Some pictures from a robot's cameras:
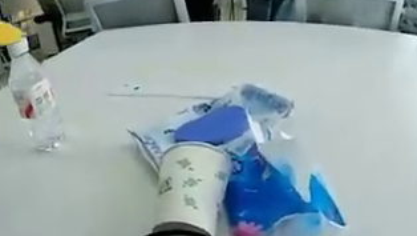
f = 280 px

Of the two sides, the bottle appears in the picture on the left.
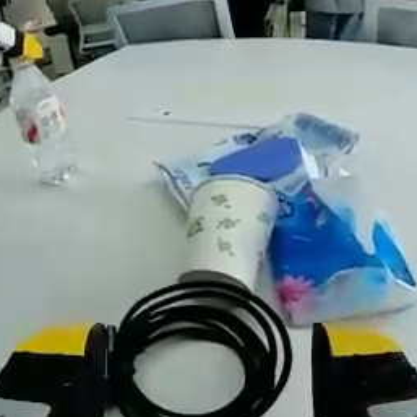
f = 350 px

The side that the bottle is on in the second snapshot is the left.
